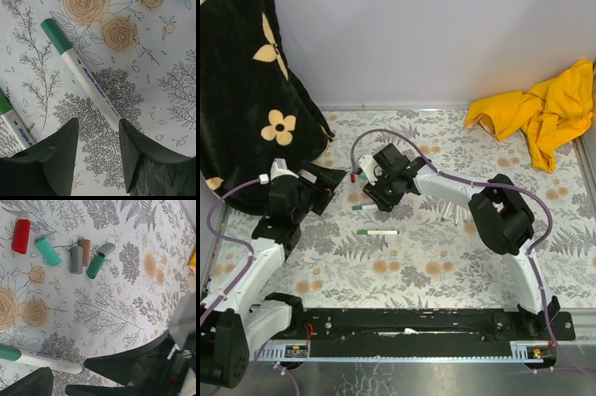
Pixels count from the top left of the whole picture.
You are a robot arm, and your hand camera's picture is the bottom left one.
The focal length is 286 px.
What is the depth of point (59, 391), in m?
0.33
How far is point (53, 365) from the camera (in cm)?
31.2
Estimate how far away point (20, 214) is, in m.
0.27
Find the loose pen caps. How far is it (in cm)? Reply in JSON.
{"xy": [48, 250], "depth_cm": 29.1}
